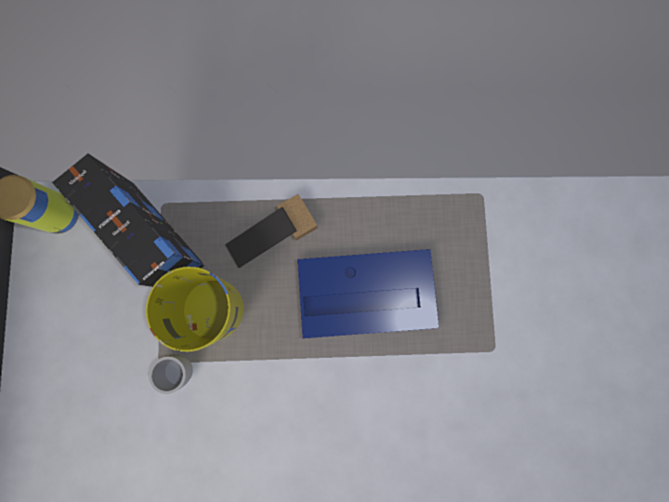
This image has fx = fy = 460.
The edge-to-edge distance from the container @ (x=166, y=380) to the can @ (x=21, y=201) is 271 millimeters.
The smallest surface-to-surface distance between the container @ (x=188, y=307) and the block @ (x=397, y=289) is 92 millimeters.
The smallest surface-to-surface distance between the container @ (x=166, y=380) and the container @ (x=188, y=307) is 32 millimeters.
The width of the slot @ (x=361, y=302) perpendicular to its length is 32 millimeters.
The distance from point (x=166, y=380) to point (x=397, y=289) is 394 millimeters.
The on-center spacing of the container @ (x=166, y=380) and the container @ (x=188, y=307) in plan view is 111 millimeters.
